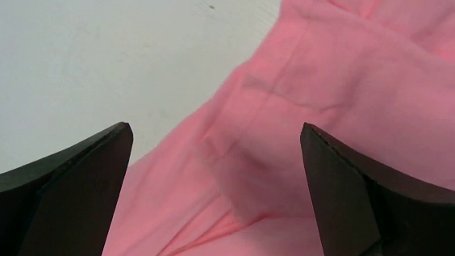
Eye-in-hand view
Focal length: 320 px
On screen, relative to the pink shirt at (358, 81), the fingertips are lower.
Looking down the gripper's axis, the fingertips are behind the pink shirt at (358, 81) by 6 centimeters.
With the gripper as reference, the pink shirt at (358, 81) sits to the right.
